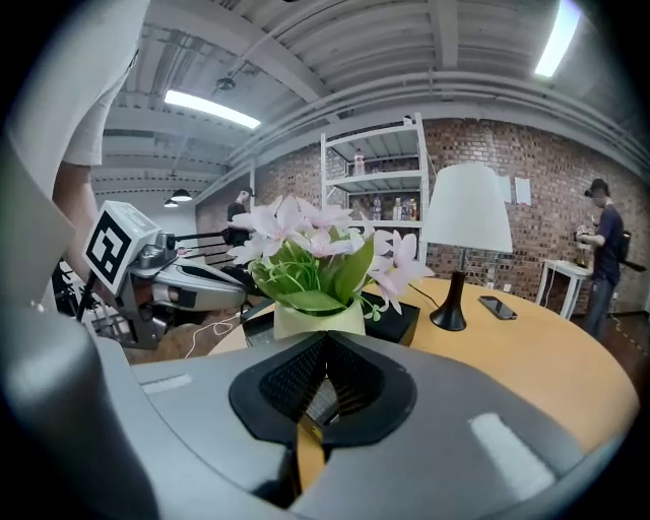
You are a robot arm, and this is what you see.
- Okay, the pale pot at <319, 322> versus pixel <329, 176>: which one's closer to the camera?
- The pale pot at <319, 322>
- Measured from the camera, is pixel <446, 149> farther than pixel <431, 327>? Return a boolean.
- True
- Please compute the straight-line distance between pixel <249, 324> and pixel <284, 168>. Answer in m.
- 2.93 meters
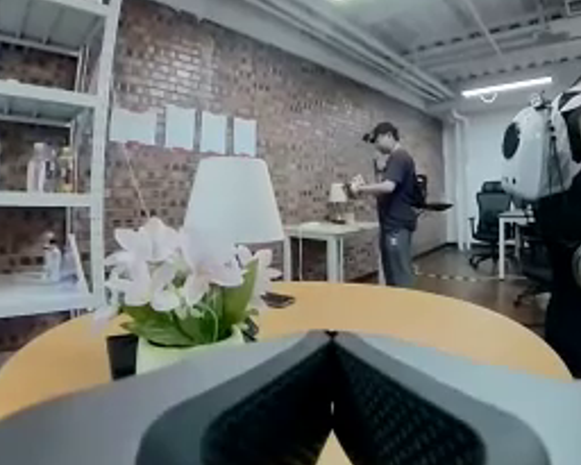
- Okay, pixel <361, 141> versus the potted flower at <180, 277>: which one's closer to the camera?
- The potted flower at <180, 277>
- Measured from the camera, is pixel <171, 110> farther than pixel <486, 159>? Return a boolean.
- False
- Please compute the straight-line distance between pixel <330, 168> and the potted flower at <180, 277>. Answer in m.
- 3.12 meters
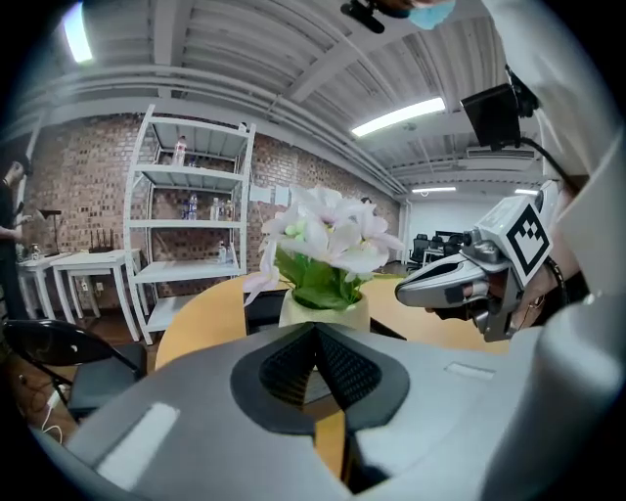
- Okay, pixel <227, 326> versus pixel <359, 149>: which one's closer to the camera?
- Pixel <227, 326>
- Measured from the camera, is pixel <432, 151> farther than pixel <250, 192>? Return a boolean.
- True
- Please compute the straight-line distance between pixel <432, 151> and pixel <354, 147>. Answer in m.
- 1.89 meters
